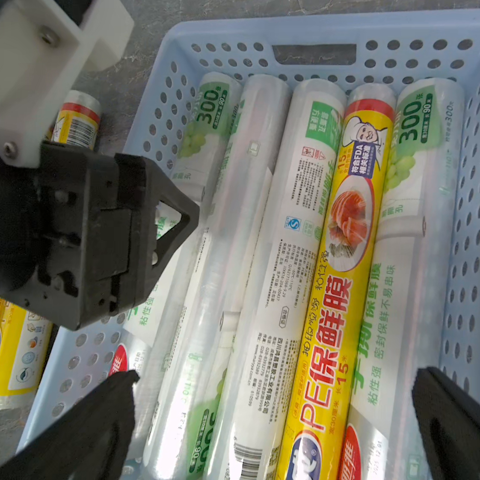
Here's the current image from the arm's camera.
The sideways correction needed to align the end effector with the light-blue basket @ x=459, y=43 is 5 in to the right.
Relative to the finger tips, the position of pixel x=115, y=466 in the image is lower.
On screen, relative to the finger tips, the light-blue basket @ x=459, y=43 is higher.
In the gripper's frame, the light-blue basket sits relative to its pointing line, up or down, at 4 in up.
